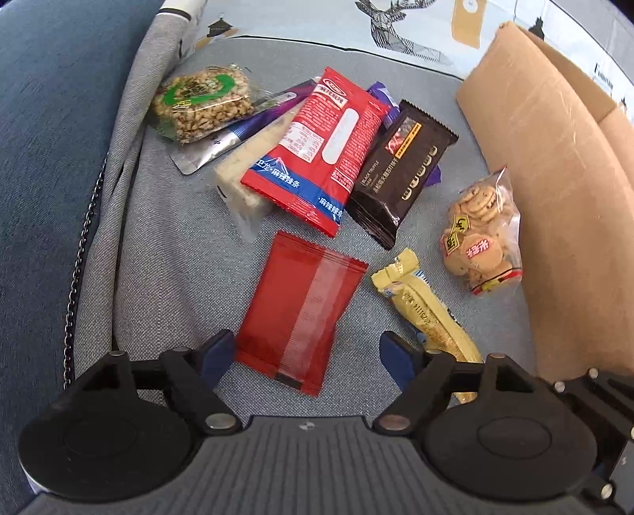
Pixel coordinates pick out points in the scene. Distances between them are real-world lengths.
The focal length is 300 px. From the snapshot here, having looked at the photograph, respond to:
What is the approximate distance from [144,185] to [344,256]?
13.9 centimetres

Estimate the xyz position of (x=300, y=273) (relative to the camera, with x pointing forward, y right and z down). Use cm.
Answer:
(15.8, -0.5, 0.5)

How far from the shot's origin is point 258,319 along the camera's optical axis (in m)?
0.16

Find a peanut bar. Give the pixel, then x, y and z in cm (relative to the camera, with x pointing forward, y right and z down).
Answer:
(202, 103), at (17.8, -7.7, -11.6)

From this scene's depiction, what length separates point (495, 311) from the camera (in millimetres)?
196

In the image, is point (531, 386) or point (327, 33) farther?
point (327, 33)

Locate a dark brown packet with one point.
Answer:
(400, 174)

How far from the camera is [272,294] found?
16.1cm

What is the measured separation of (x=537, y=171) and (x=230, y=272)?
0.826 feet

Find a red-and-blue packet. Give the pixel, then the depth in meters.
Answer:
(317, 159), 0.175 meters

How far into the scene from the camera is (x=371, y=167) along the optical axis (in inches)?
7.77

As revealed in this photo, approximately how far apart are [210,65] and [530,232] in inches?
13.21

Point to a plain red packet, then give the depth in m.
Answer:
(301, 309), 0.157 m

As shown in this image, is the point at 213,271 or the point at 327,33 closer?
the point at 213,271

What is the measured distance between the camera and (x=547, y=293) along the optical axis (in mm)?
180

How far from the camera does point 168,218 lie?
0.17 meters

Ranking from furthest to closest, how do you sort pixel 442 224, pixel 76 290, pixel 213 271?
pixel 442 224 → pixel 213 271 → pixel 76 290

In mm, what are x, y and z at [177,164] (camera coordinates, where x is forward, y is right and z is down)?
(193, -98, -74)

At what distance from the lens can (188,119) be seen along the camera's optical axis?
0.18m

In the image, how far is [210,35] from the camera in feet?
0.93

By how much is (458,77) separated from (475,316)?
322mm

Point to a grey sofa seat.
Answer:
(167, 254)
